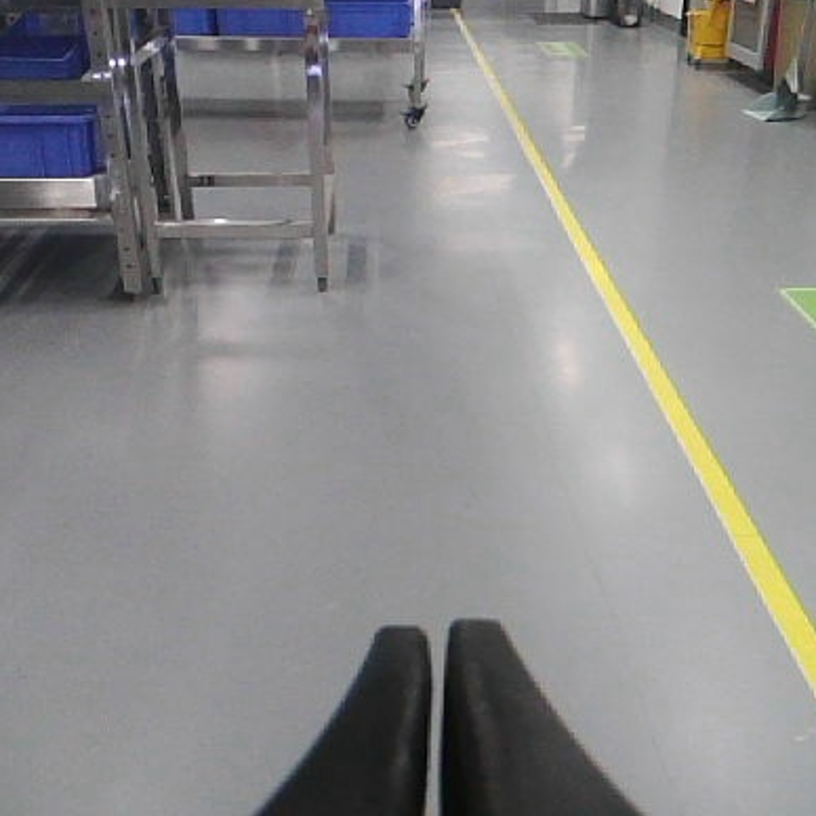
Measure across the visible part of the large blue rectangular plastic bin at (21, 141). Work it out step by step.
Physical span ≈ 18.1 cm
Edge pixels: (21, 106), (21, 177)
Span in pixels = 177 − 106 = 71 px
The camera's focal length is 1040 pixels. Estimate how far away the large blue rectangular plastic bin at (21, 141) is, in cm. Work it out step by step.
Depth = focal length × physical span / span in pixels = 1040 × 18.1 / 71 = 265.1 cm
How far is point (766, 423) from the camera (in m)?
2.222
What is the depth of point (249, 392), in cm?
234.4
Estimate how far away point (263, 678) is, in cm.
149.7
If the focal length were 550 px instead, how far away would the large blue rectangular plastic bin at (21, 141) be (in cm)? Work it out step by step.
Depth = focal length × physical span / span in pixels = 550 × 18.1 / 71 = 140.2 cm
